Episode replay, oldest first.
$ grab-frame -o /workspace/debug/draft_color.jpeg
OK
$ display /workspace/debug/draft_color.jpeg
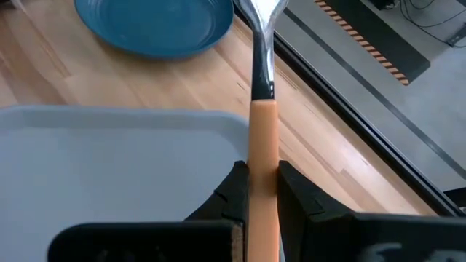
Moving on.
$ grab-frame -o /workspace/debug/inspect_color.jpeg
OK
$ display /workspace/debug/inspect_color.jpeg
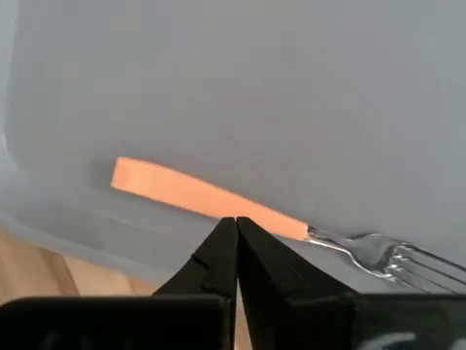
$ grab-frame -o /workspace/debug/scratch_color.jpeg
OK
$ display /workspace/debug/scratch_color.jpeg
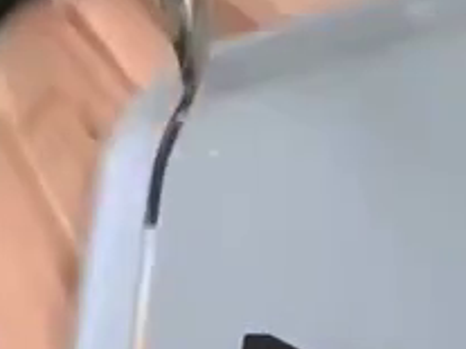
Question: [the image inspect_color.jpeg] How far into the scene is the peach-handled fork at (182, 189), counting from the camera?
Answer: 6.9 inches

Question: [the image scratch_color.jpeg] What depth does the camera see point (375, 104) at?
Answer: 14.8 inches

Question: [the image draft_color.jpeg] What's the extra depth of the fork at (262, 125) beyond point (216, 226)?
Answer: 2.7 inches

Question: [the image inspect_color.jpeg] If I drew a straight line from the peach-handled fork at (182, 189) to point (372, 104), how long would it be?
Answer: 4.4 inches

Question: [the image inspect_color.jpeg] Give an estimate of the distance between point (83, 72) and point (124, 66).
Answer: 1.0 inches

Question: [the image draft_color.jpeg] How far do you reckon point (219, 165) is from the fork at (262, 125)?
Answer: 8.7 inches

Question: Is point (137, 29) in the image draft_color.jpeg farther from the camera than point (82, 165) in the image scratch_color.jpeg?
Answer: no

